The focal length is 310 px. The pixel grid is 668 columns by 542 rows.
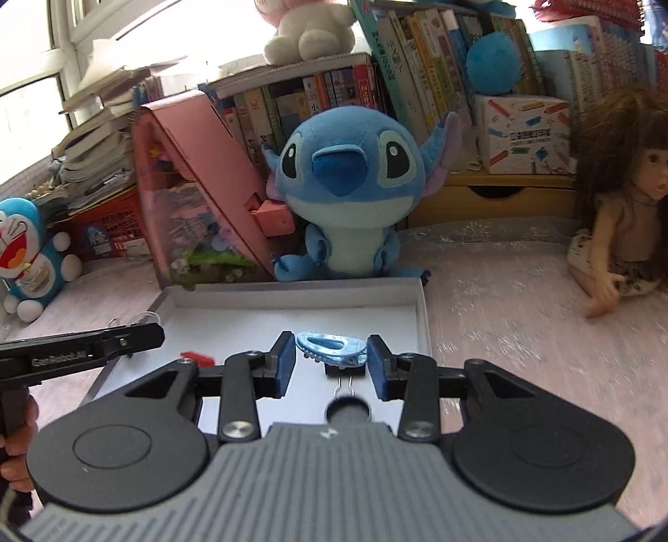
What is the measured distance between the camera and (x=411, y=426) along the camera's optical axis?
0.191 feet

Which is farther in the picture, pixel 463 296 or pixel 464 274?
pixel 464 274

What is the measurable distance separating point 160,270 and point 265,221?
16.6 cm

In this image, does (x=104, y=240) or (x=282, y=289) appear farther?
(x=104, y=240)

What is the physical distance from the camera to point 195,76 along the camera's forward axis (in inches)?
16.39

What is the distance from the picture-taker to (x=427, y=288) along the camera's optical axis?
31.6 cm

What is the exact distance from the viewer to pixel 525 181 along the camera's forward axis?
318mm

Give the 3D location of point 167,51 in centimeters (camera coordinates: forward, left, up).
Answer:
(39.8, 28.7, 38.2)

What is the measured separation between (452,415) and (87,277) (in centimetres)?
63.4

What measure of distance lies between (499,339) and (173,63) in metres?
0.591

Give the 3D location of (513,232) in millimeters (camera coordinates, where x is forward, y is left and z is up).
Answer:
(334, -226, 40)

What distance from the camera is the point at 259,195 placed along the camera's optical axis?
367mm

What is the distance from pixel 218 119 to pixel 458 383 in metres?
0.371

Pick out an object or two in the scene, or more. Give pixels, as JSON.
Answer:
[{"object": "doll", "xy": [618, 217]}, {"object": "blue cat plush", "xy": [30, 254]}, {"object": "light blue hair clip", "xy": [331, 345]}, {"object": "black binder clip", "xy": [344, 373]}]

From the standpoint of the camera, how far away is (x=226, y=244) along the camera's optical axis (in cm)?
33.8

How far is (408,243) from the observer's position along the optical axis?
36.7cm

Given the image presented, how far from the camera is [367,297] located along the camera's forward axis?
300mm

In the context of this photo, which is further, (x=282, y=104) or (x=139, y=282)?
(x=139, y=282)
